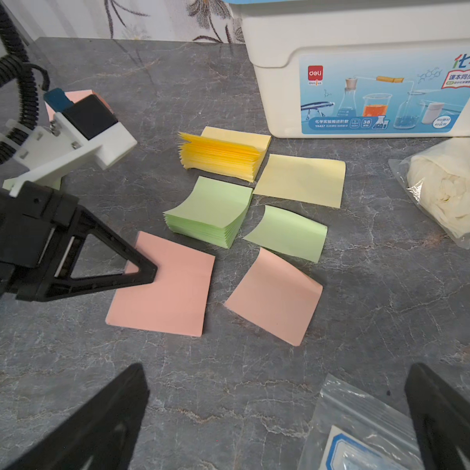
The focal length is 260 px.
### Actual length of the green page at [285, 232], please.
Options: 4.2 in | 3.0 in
3.0 in

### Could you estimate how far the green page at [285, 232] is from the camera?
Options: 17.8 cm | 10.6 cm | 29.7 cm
29.7 cm

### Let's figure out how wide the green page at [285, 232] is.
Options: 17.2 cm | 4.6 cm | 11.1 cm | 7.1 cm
4.6 cm

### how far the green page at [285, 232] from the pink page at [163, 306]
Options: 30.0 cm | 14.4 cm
14.4 cm

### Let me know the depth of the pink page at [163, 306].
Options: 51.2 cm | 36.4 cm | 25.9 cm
25.9 cm

